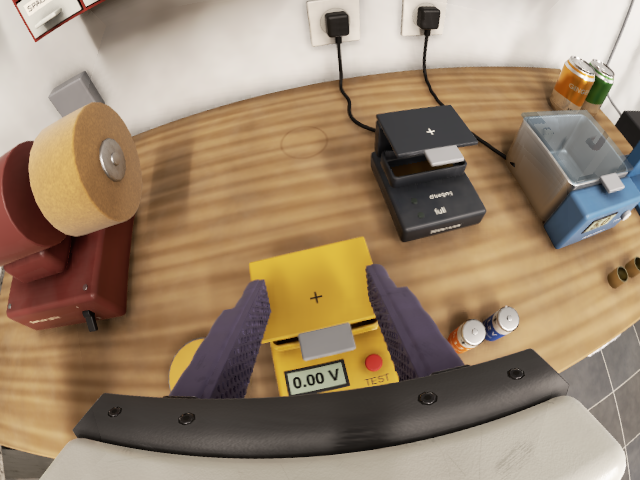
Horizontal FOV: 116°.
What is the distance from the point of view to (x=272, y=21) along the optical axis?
41.0 centimetres

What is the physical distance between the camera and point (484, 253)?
34.0 centimetres

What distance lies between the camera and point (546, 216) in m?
0.338

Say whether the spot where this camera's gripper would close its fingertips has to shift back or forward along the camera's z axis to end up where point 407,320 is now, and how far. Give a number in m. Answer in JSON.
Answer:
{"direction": "back", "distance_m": 0.084}

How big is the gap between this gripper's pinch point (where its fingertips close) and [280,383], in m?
0.120

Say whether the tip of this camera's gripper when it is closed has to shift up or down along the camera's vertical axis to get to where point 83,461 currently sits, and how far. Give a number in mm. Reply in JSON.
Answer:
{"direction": "down", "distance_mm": 19}

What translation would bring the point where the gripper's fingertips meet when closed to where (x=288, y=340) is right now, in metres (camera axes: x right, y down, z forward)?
(-0.027, 0.061, 0.077)

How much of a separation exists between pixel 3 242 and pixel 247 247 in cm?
28.7

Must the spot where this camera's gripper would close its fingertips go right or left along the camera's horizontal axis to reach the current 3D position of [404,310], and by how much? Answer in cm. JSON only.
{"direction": "right", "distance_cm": 3.8}

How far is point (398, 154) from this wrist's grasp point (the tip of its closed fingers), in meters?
0.175

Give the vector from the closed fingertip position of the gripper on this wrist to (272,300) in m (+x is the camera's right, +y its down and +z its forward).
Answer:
(-0.035, 0.015, 0.037)

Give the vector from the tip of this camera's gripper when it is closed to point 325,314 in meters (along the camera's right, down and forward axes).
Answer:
(0.006, 0.024, 0.028)

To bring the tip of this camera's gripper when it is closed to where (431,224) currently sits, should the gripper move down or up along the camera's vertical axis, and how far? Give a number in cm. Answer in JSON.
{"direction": "up", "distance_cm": 4.9}

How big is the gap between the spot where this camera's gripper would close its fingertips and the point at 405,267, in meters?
0.167

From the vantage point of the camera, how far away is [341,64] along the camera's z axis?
0.481 meters

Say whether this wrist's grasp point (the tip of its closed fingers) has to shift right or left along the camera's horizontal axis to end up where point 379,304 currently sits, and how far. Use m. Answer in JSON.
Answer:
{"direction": "right", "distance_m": 0.031}

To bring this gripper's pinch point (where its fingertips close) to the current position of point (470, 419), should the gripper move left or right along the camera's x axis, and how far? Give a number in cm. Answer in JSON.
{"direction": "right", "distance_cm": 3.3}

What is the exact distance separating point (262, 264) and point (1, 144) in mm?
673

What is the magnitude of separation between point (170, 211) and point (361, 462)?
1.420 feet

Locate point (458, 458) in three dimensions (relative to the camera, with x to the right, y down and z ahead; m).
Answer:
(0.025, 0.040, 0.044)
